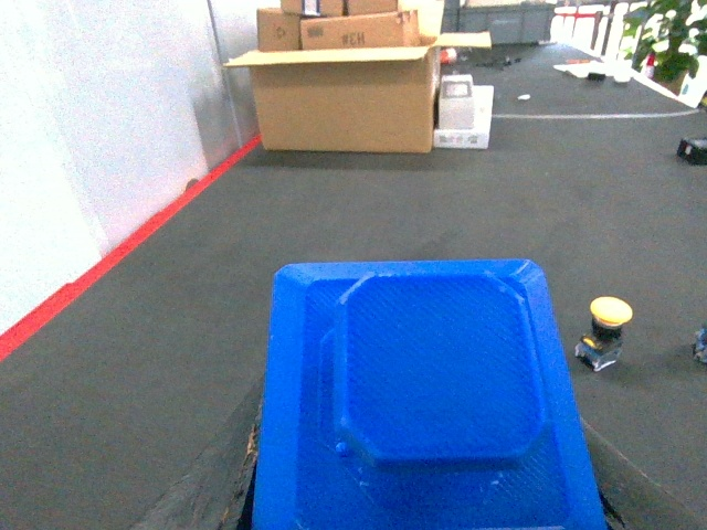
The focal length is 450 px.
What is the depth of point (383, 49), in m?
1.025
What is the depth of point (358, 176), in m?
1.060
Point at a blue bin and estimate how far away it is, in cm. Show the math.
Position in the image: (421, 411)
Edges: (265, 395), (572, 395)
Span in the image = 572 − 265 = 307 px
Physical span ≈ 4.6 cm
Depth = focal length × physical span ÷ span in the image = 450 × 4.6 ÷ 307 = 6.7 cm
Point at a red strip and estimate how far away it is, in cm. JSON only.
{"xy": [57, 303], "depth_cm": 70.3}
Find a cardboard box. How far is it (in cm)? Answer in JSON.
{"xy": [278, 27], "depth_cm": 111.7}
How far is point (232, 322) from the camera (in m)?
0.627
